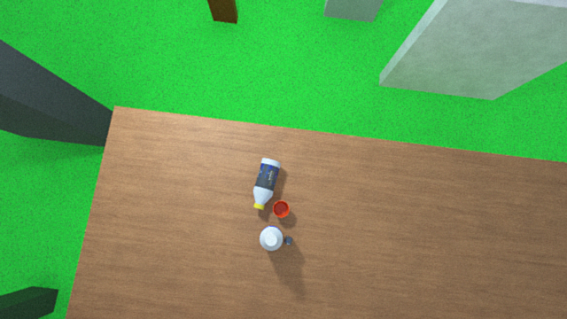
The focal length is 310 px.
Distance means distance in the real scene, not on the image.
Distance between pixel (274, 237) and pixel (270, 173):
193 millimeters
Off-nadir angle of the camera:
10°
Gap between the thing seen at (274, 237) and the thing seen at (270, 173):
50 millimeters
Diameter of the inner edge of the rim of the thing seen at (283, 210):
46 millimeters
